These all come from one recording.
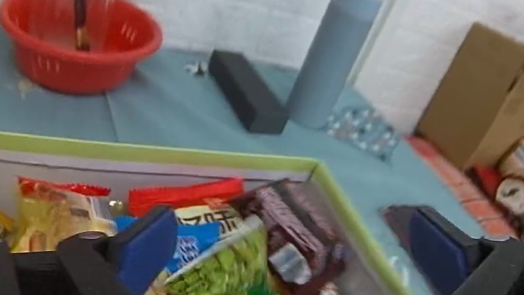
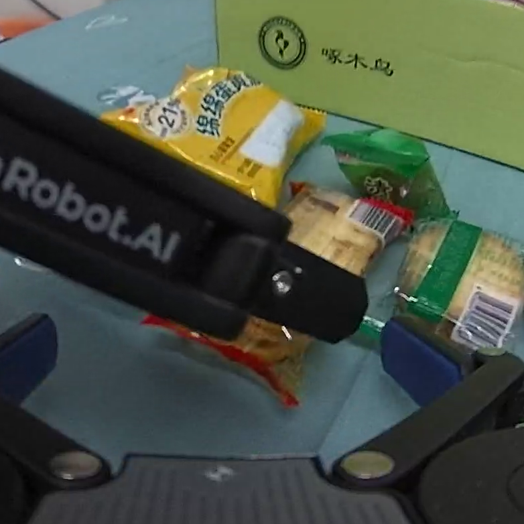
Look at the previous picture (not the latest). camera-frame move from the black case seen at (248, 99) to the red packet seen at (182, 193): 0.7 in to the left, 2.5 in down and 9.4 in back
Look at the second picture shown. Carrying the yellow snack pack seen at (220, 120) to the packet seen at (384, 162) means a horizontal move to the right in the frame.
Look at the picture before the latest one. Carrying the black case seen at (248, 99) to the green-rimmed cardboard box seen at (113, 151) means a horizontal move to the left in the frame.
